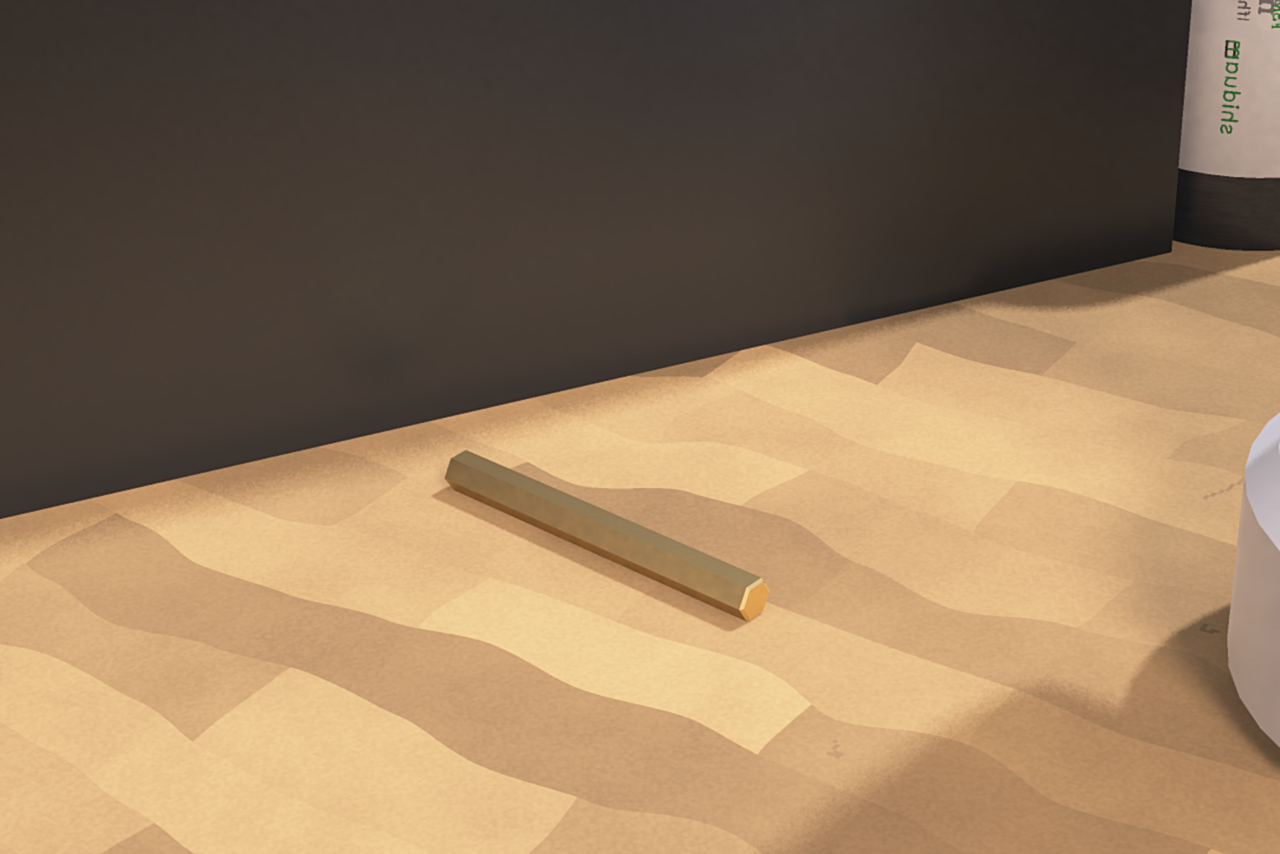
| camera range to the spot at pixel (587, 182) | 38.7 cm |
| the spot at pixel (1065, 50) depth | 41.3 cm |
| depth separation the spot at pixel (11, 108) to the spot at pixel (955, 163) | 7.1 cm |
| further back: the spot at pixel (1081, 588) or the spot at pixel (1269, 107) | The spot at pixel (1269, 107) |
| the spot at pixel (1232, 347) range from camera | 40.8 cm |
